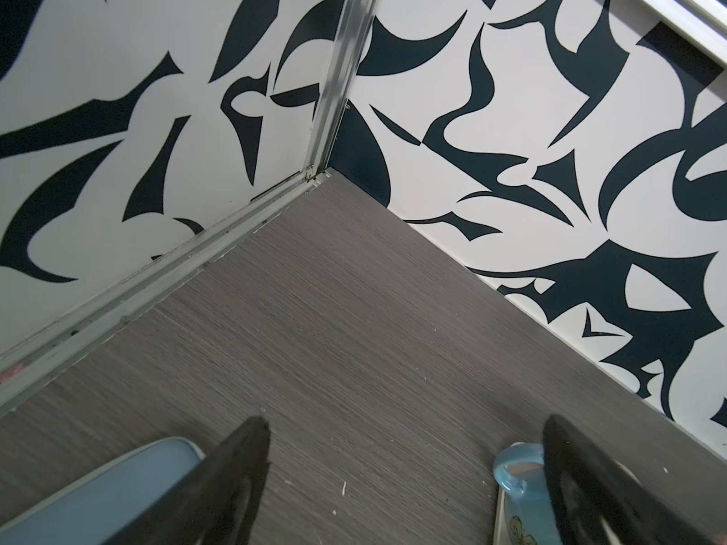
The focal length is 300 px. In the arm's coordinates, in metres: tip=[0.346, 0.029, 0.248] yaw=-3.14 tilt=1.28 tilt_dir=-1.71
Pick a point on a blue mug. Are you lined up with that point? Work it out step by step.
Blue mug: at (510, 467)
Spot straight below the gripper: (268, 529)
Gap right in the image ~ 0.226 m
Gap up in the image ~ 0.053 m
Image right, in the arm's axes = (cos(yaw), sin(yaw)) = (cos(-3.14), sin(-3.14)) = (-1.000, -0.002)
Image up, in the arm's axes = (-sin(yaw), cos(yaw)) = (0.002, -1.000)
Move = gap right * image right + gap up * image up = 0.226 * (-1.000, -0.002) + 0.053 * (0.002, -1.000) = (-0.226, -0.053) m
Target = tip + move = (0.346, 0.029) + (-0.226, -0.053) = (0.120, -0.024) m
Distance to move = sqrt((-0.226)**2 + (-0.053)**2) = 0.232 m
Lined up (within 0.02 m)? 0.232 >= 0.02, so no
